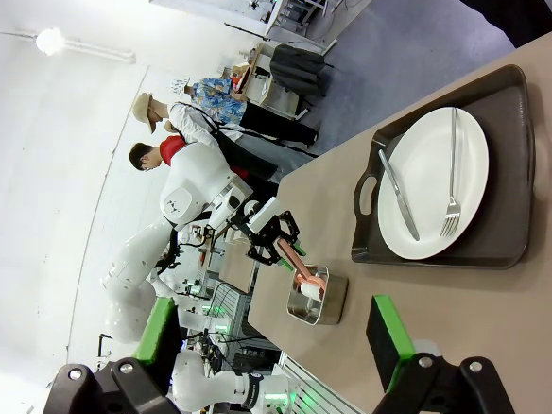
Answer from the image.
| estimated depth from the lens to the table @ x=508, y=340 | 0.32m |
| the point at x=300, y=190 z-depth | 1.15m |
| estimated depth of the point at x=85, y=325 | 3.83m |
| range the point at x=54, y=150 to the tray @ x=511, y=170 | 4.79m |
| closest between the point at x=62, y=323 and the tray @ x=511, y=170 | the tray @ x=511, y=170 |
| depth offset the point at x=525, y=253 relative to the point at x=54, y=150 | -3.50m |
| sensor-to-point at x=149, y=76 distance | 4.38m |
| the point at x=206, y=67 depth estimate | 4.46m |
